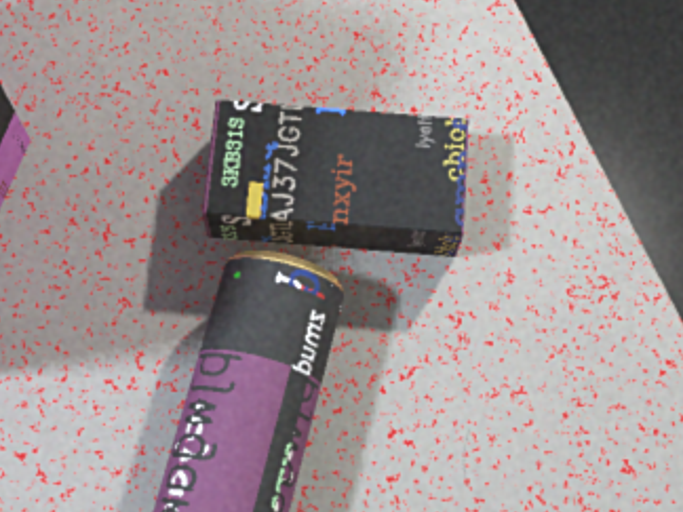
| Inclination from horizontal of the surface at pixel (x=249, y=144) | 0 deg |
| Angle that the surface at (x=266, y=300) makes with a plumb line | 85 deg |
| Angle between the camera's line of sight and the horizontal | 72 deg |
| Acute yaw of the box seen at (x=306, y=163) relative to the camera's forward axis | 90 deg |
